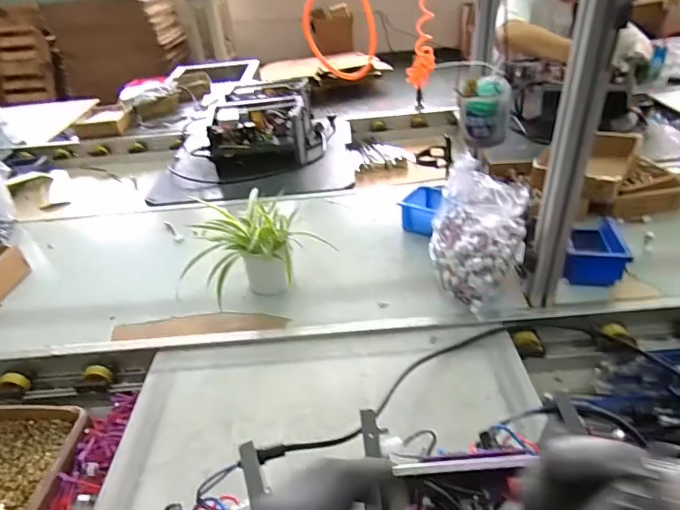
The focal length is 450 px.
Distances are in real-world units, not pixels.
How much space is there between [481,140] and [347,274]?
39.5 cm

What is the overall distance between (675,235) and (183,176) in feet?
4.164

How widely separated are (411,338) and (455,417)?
15.9 centimetres

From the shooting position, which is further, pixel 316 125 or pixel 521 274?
pixel 316 125

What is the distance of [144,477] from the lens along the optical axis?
1.980ft

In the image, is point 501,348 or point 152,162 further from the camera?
point 152,162

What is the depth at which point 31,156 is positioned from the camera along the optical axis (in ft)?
5.696

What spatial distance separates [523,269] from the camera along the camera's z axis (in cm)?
83.6

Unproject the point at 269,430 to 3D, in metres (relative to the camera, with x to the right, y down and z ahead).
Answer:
(-0.100, 0.251, 0.648)

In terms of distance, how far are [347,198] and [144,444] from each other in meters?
0.741

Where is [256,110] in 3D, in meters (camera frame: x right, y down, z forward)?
(-0.252, -0.437, 1.368)

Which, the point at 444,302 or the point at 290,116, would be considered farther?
the point at 290,116

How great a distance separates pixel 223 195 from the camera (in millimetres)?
1298

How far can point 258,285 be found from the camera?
34.09 inches

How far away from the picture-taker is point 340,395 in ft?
2.225

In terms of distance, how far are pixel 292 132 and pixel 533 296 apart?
83.7cm

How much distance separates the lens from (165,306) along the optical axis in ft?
2.833

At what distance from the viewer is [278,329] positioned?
80.5 cm

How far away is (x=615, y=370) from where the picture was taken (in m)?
0.728

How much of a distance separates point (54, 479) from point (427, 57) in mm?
1616

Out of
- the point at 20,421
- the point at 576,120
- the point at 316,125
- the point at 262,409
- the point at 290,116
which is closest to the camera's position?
the point at 576,120

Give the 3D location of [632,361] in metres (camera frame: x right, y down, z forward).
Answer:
(0.465, 0.170, 0.721)

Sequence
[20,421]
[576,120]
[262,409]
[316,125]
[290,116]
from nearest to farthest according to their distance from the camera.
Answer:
[576,120], [262,409], [20,421], [290,116], [316,125]
